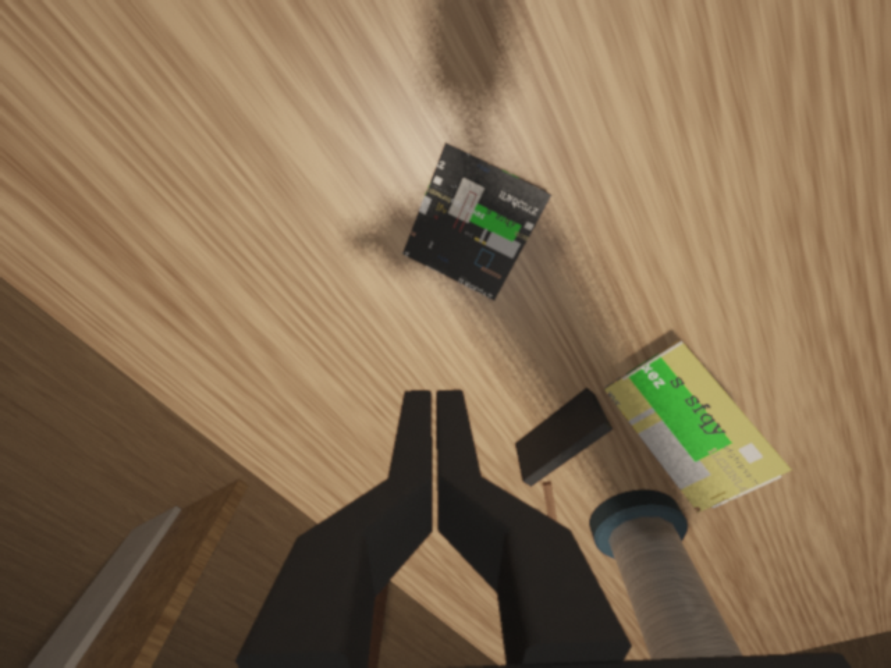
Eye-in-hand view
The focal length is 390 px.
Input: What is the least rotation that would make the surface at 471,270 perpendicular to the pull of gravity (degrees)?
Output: 13
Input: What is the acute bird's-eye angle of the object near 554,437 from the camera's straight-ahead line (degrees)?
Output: 39
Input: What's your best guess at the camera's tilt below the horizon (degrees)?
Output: 60
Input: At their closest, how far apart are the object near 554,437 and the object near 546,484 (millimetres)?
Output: 50
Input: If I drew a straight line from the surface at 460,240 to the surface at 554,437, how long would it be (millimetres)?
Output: 174
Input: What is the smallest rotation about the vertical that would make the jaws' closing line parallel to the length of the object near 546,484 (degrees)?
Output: 76
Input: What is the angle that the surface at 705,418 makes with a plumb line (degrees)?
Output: 51
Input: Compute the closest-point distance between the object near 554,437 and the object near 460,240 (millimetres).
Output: 116
